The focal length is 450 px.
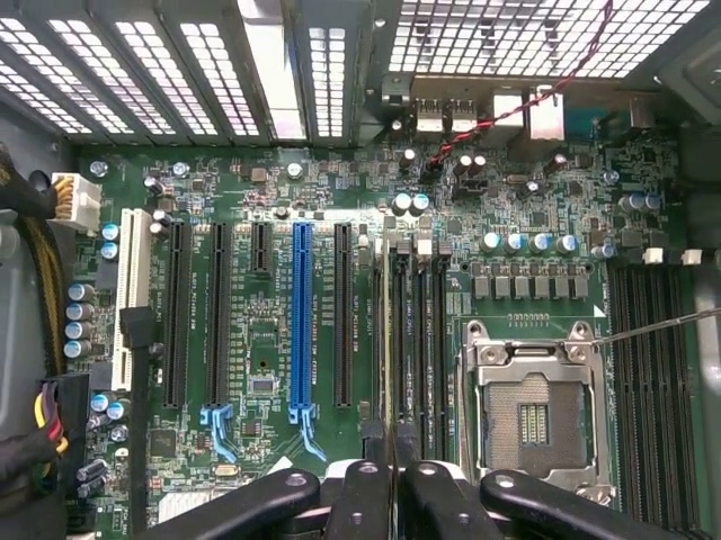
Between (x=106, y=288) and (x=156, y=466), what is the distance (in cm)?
9.0

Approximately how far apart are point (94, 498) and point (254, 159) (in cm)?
18.3

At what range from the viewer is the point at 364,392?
0.722 ft

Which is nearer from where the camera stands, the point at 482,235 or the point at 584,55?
the point at 584,55

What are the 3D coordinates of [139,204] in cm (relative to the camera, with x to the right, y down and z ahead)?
(-11.2, -3.6, 22.5)

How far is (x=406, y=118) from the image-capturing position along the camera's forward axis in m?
0.233

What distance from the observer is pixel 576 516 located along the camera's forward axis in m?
0.087

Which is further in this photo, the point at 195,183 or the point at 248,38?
the point at 195,183

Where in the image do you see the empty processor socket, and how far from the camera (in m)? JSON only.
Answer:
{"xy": [530, 422], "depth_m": 0.220}

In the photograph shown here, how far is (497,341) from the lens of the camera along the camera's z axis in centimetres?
22.2

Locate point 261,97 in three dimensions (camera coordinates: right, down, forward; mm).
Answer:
(-40, -74, 184)

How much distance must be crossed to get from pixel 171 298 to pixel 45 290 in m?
0.057

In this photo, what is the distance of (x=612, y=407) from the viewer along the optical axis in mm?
225

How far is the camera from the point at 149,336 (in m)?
0.201

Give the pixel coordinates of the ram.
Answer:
(386, 338)

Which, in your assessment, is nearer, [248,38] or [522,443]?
[248,38]

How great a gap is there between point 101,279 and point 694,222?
0.309 m

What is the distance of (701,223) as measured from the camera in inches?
9.12

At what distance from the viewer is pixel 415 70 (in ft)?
0.653
